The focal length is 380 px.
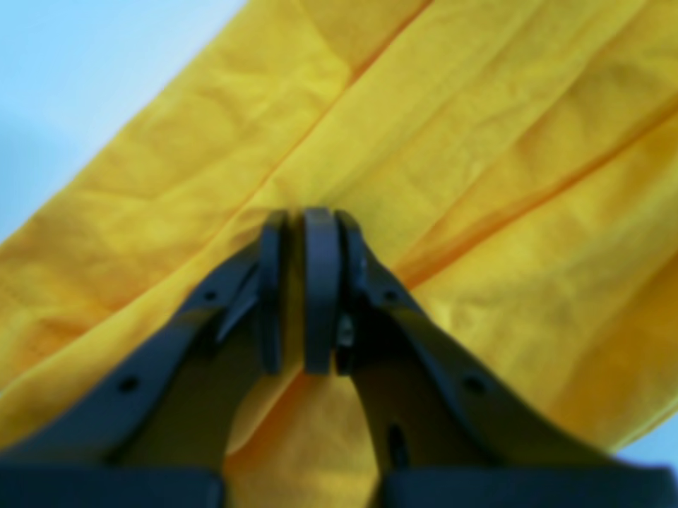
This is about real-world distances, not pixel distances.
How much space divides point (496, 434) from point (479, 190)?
8.5cm

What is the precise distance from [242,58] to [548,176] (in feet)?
0.330

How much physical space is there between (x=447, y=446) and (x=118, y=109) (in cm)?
12.2

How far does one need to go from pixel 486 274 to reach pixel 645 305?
53 millimetres

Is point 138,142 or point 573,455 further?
point 138,142

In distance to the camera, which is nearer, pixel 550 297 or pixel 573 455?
pixel 573 455

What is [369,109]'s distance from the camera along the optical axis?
0.115 meters

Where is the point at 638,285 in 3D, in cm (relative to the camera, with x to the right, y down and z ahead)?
(9.1, 1.0, 12.4)

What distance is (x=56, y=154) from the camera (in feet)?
0.368

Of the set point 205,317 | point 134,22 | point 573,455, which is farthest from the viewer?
point 134,22

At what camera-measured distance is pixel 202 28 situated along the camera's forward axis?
10.7 centimetres

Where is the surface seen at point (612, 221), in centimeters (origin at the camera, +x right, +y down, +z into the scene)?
(7.8, -0.9, 11.7)

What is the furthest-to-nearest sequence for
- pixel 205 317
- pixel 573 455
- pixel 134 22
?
1. pixel 134 22
2. pixel 205 317
3. pixel 573 455

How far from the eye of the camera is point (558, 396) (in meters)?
0.124

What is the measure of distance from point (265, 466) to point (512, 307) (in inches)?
3.52

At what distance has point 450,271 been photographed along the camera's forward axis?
117mm

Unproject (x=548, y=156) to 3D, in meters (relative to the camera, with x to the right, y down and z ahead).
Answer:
(0.065, -0.031, 0.126)

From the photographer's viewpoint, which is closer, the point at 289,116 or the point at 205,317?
the point at 205,317

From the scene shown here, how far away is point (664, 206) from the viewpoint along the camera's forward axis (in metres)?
0.122

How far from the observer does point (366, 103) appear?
4.53 inches

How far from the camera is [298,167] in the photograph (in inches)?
4.57

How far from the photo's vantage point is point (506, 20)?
11.2 centimetres

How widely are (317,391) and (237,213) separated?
0.060 m
